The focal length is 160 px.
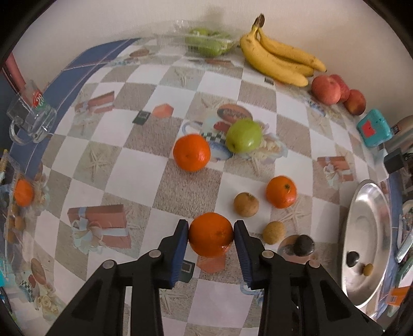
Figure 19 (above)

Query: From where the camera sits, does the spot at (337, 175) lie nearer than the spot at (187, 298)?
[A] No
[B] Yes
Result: [A] No
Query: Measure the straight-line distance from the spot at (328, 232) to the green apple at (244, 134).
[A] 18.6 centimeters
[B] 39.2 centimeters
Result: [A] 18.6 centimeters
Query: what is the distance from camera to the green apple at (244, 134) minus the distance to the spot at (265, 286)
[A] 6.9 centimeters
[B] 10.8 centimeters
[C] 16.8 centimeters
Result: [B] 10.8 centimeters
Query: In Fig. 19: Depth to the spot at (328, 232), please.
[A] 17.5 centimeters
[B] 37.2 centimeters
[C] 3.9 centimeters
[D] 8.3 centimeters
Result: [A] 17.5 centimeters
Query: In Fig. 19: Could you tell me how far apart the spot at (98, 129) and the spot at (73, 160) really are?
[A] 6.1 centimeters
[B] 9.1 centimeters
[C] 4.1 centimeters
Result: [A] 6.1 centimeters
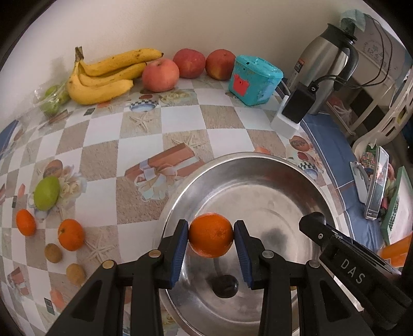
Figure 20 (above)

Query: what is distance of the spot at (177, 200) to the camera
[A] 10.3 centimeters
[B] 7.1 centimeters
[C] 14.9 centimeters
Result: [C] 14.9 centimeters
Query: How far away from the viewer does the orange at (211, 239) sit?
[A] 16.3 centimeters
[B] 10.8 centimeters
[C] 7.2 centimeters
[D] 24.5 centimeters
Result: [B] 10.8 centimeters
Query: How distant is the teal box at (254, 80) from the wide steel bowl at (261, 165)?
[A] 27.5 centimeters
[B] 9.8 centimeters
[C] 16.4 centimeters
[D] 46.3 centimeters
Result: [C] 16.4 centimeters
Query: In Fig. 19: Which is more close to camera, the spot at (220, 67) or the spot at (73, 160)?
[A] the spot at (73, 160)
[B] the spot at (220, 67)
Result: [A] the spot at (73, 160)
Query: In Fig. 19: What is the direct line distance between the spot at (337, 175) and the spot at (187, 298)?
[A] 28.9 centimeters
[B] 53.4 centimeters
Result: [A] 28.9 centimeters
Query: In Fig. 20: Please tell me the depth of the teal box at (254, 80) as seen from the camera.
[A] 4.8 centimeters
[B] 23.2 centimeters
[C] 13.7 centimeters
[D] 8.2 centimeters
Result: [B] 23.2 centimeters
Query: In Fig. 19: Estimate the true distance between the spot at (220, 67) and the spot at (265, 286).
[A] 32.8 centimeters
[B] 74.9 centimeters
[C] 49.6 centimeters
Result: [A] 32.8 centimeters
